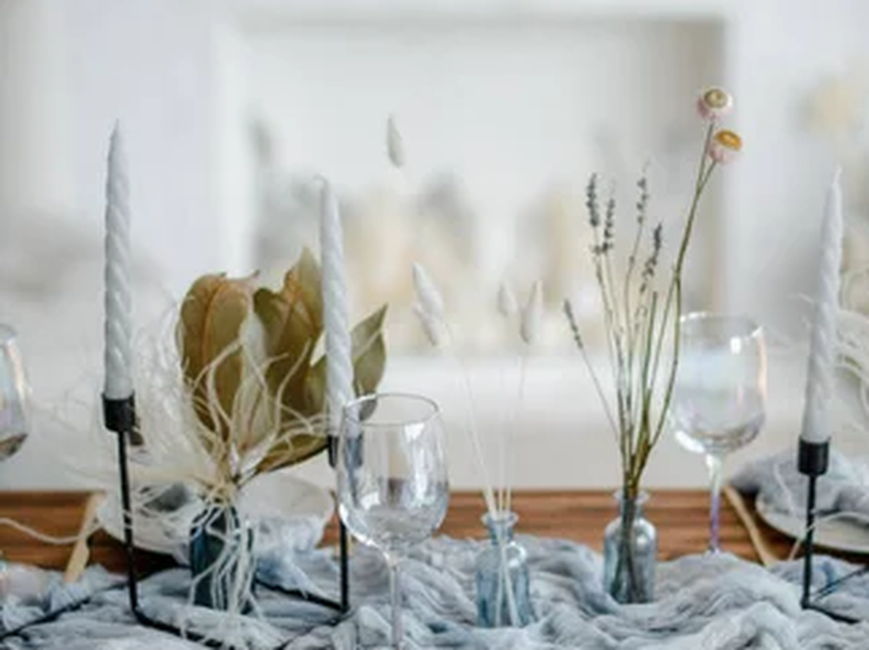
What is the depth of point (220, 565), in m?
1.534
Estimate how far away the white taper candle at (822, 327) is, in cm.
146.5
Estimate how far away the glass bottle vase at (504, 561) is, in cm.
150.4
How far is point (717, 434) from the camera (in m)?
1.637
